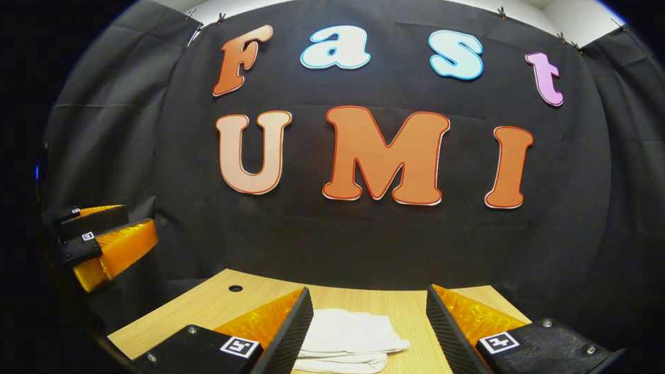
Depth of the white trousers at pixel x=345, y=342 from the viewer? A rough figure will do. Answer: around 423 mm
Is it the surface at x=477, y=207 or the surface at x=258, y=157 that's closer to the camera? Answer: the surface at x=477, y=207
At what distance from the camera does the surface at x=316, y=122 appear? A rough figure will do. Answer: around 625 mm
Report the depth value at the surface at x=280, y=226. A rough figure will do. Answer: around 705 mm
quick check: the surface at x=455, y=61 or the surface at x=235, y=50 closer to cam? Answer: the surface at x=455, y=61
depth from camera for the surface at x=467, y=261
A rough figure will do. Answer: around 614 mm
